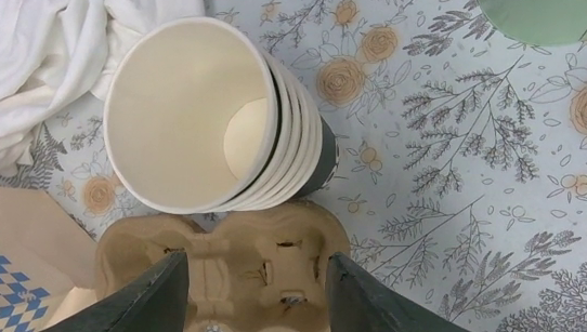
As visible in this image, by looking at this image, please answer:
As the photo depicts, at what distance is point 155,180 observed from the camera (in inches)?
8.88

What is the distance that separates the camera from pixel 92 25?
404 millimetres

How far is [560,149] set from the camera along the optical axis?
334mm

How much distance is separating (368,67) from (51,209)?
0.338 m

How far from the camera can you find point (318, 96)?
0.394 m

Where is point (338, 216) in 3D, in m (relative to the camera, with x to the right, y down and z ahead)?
(0.035, 0.041, 0.378)

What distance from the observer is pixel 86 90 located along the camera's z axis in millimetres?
437

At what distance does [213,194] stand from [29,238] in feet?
0.824

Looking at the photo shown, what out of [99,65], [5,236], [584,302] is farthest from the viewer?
[99,65]

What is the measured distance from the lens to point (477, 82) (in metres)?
0.356

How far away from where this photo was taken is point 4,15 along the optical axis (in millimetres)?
438

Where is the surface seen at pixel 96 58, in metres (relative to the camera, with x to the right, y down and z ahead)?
(-0.180, -0.098, 0.423)

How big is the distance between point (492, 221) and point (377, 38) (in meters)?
0.164

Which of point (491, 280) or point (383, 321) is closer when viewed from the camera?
point (383, 321)

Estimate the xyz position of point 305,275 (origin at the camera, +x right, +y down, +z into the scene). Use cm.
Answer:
(0.9, 8.7, 36.6)

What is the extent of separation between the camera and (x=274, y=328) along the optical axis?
32.9 centimetres

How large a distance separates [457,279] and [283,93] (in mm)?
212

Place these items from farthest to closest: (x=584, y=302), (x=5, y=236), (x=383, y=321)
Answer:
(x=5, y=236) > (x=584, y=302) > (x=383, y=321)

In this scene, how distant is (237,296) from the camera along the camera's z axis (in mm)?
350

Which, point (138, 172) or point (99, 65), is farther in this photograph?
point (99, 65)

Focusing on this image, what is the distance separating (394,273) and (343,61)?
0.173 meters

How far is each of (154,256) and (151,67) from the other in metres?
0.204
